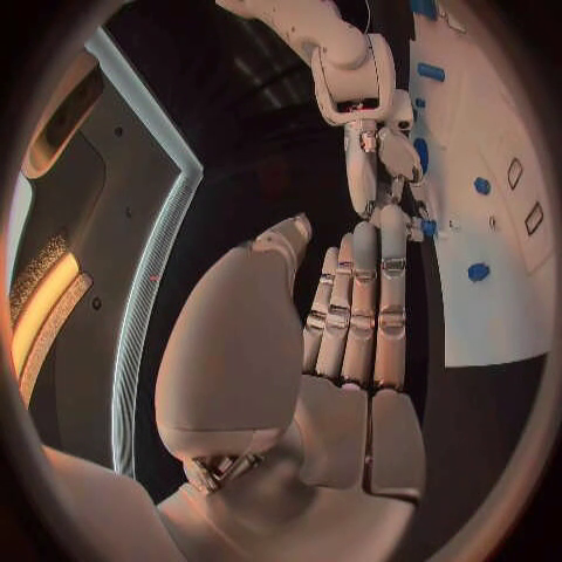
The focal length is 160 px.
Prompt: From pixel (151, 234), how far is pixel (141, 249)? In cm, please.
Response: 15.8

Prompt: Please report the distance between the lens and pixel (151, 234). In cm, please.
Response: 115.0

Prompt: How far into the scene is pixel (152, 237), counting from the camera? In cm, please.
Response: 114.1

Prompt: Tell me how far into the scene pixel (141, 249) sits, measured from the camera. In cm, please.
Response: 106.1

